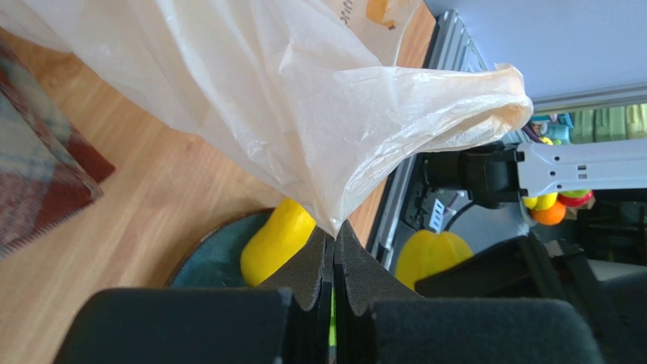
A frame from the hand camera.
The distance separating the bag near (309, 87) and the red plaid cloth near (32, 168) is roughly 17.9 centimetres.
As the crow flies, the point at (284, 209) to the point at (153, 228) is 10.4 centimetres.
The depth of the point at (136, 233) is 27.4 centimetres.
